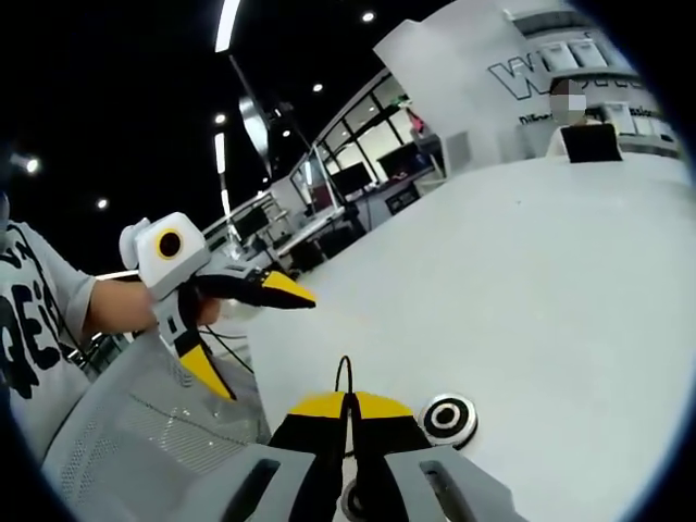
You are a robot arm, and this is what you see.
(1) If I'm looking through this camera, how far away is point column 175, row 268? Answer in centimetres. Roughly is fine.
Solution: 17 centimetres
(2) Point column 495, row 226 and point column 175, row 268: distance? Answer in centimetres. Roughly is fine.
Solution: 47 centimetres
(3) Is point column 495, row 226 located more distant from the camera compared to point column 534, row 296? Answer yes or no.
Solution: yes
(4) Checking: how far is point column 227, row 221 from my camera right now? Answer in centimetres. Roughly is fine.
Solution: 440 centimetres
